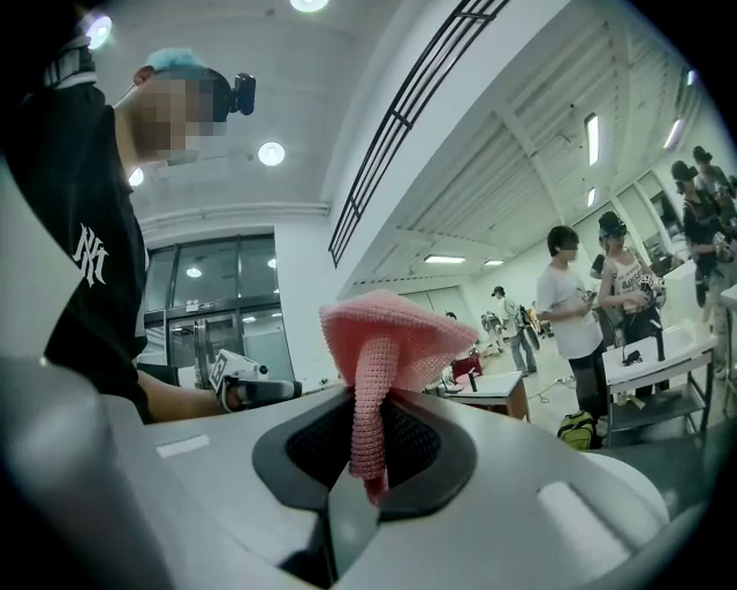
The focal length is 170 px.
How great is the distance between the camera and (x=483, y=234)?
3.369 m

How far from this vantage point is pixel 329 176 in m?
3.505

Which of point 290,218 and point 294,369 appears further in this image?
point 290,218

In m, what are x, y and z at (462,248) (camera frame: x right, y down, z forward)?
(2.201, -1.133, 3.610)

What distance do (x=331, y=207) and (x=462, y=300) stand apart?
537.4 cm

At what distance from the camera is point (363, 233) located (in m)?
2.448

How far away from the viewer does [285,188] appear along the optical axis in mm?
3674

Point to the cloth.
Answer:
(386, 347)

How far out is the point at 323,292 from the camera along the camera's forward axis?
3.725 meters

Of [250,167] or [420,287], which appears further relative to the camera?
[420,287]

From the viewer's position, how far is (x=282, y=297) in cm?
334.6

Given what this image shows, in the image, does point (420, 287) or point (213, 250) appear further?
point (420, 287)

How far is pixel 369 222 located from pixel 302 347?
2.537 metres

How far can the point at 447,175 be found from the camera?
172.2 cm

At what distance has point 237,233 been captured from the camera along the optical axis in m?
3.594

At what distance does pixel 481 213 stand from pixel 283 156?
405.5cm

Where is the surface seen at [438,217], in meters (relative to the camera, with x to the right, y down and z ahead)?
(1.129, -1.268, 2.477)

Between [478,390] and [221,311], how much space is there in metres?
4.394
